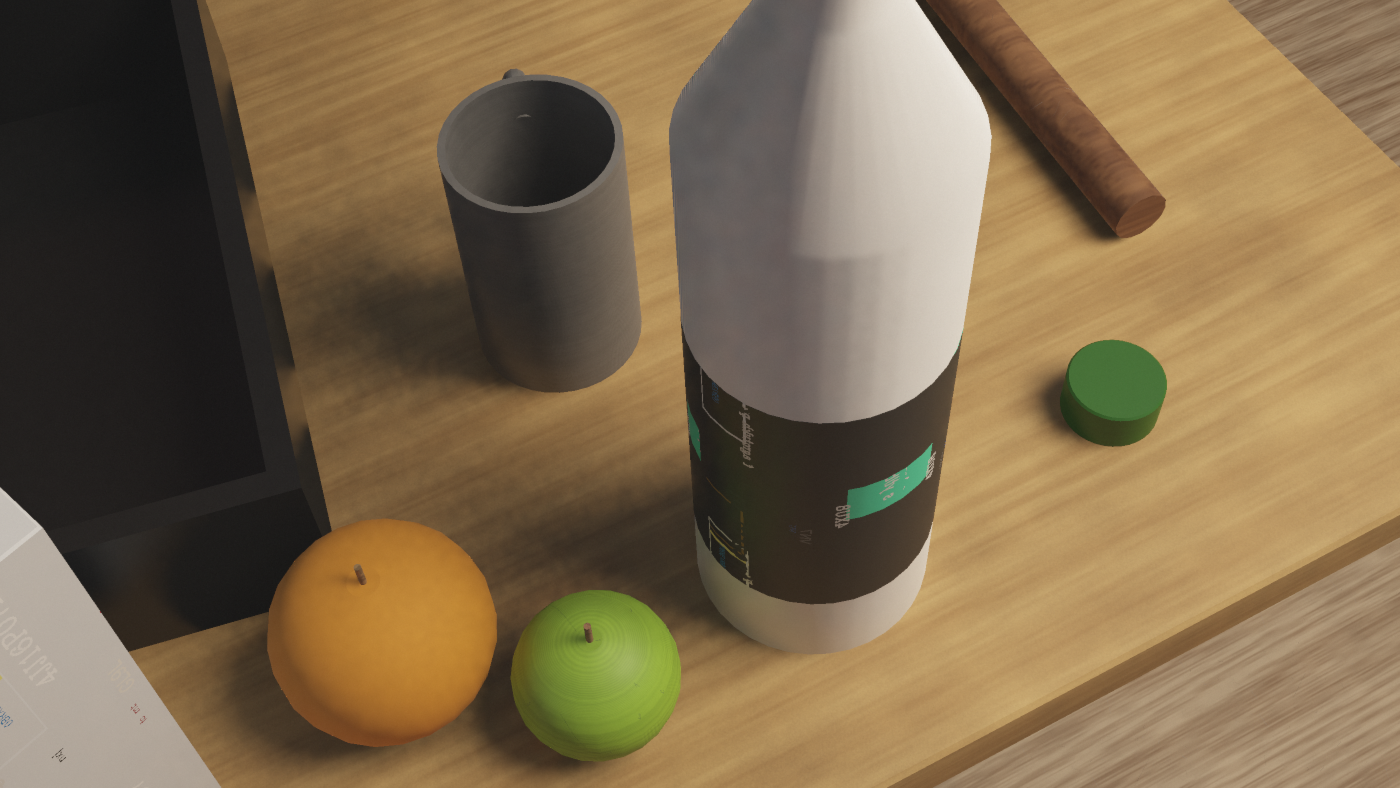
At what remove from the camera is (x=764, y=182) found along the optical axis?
17.49 inches

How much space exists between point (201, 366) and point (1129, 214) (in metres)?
0.394

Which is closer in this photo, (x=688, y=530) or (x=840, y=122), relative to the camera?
(x=840, y=122)

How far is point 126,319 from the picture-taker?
73.6 cm

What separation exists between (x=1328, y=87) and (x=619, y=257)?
134.8 centimetres

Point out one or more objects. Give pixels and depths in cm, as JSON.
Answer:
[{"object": "cylinder", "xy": [1113, 393], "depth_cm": 67.8}]

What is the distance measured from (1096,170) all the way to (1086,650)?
217 mm

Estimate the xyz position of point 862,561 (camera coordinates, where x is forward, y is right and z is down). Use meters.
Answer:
(0.587, 0.055, 0.057)

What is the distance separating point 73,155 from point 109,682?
35.8 centimetres

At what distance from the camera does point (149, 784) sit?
1.834 feet

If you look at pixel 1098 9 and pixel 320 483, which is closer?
pixel 320 483

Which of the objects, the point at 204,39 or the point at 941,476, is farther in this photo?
the point at 204,39

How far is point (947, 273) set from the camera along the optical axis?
476mm

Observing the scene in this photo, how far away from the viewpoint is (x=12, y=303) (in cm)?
74.3

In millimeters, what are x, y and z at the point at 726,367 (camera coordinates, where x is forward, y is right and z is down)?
(509, 8, -8)

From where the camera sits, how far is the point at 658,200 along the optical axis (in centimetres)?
76.8

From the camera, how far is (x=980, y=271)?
0.739m

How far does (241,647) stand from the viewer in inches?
25.58
